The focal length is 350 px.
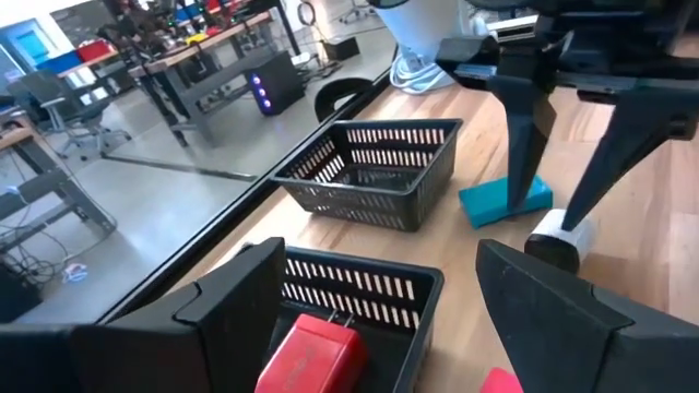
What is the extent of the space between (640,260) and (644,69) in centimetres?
11.5

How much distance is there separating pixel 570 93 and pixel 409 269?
33.1 cm

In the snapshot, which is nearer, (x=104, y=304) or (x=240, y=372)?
(x=240, y=372)

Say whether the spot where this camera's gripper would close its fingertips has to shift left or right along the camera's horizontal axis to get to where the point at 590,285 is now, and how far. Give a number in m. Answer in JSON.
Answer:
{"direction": "right", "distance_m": 0.040}

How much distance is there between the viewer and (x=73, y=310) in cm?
205.1

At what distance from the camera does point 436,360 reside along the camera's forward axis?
0.675ft

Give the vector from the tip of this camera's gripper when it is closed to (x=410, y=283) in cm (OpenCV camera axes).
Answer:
(2.2, 2.8, 8.8)

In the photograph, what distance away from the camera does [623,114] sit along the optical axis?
166mm

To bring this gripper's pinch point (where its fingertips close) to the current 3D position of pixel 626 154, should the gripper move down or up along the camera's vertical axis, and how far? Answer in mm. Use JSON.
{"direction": "up", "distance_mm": 41}

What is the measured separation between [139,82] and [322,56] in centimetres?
200.8

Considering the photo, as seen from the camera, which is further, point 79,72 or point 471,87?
point 79,72

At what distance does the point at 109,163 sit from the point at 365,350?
4844mm

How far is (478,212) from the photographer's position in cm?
26.9

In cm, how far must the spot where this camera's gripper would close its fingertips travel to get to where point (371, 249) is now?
19.1

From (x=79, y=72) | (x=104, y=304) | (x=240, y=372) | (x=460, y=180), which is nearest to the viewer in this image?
(x=240, y=372)

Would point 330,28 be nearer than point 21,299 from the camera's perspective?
No

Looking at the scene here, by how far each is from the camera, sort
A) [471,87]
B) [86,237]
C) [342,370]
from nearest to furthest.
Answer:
[342,370], [471,87], [86,237]

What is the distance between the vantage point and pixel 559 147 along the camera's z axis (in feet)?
1.06

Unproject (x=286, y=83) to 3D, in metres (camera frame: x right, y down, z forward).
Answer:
(-0.655, -1.167, 3.555)

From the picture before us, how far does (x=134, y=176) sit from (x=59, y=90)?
1.43 metres

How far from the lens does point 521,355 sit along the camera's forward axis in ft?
0.28

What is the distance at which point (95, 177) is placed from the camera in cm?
387.4

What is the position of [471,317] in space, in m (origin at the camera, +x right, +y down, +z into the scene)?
(0.075, 0.073, 0.220)

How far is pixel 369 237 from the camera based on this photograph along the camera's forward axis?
312mm

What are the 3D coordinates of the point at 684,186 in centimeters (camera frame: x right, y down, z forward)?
(23.2, -0.9, 24.4)

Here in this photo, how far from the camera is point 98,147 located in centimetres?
411.9
